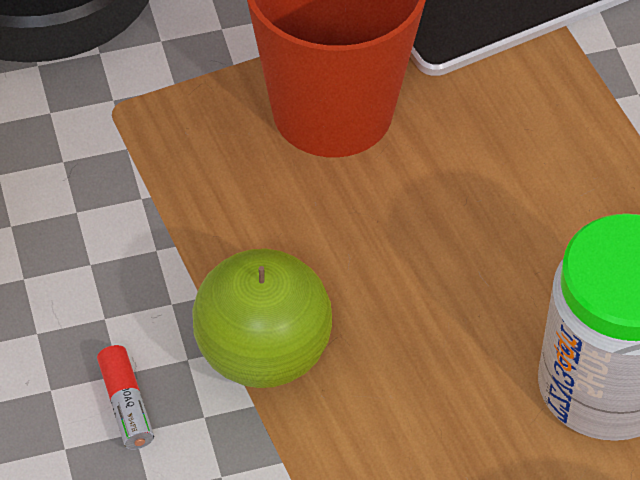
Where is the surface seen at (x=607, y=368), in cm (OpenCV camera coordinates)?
(12.6, 5.6, 96.9)

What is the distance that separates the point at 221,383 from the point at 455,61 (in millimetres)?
226

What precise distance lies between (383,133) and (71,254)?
0.560 feet

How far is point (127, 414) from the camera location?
101.1cm

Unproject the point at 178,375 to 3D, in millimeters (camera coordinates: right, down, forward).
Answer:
(-67, 64, 1041)

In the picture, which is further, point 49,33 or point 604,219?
point 49,33

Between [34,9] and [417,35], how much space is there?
0.653ft

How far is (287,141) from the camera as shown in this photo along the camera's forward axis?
1124mm

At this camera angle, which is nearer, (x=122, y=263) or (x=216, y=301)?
(x=216, y=301)

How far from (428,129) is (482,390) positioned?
158 mm

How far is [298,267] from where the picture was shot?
101.1 cm

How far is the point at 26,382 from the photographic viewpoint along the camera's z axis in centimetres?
103.7

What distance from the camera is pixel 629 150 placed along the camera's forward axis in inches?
44.22

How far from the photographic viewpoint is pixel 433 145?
44.24 inches

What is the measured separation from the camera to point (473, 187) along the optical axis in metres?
1.11

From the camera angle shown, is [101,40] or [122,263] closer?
[122,263]

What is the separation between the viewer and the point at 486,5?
116.9cm
